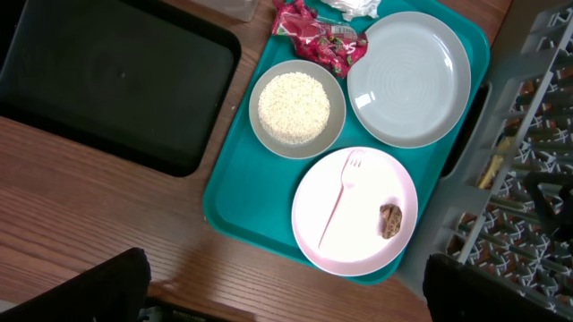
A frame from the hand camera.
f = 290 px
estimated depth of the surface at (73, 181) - 15 inches
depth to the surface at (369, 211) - 17 inches
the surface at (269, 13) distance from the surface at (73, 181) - 13 inches
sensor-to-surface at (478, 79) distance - 17 inches
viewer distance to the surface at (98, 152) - 15 inches
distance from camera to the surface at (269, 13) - 15 inches
